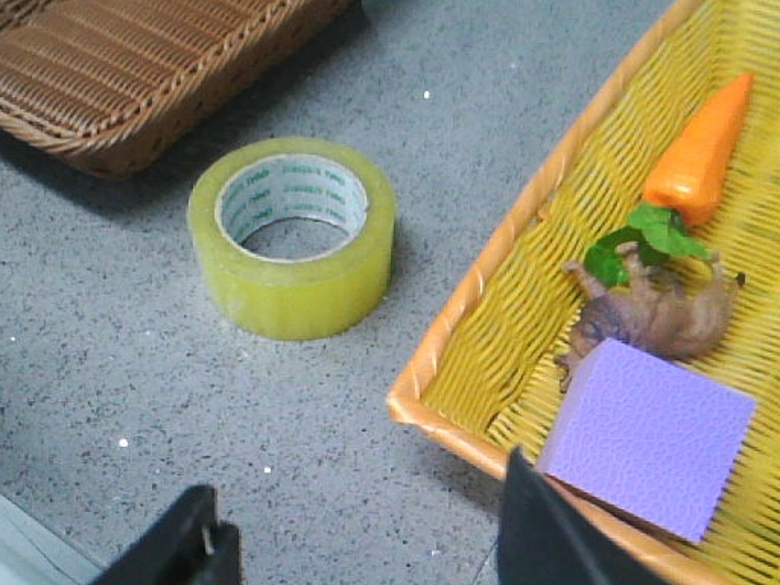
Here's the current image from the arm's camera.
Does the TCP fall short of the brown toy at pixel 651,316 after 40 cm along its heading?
nope

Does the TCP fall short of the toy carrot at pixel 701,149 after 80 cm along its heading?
nope

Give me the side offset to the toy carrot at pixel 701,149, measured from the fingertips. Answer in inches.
7.7 in to the right

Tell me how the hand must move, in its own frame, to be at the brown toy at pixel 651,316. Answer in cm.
14.1 cm to the right, 5.1 cm down and 24.6 cm forward

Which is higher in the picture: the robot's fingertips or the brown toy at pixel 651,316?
the brown toy at pixel 651,316

